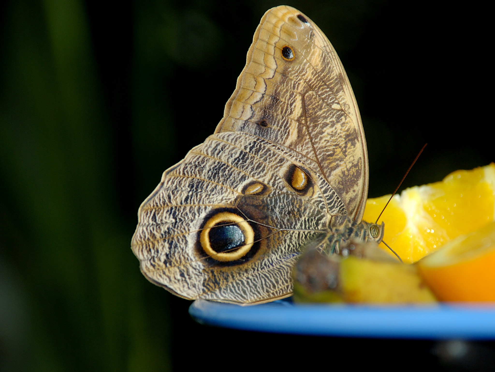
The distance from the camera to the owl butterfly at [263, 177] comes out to 19.1 centimeters.
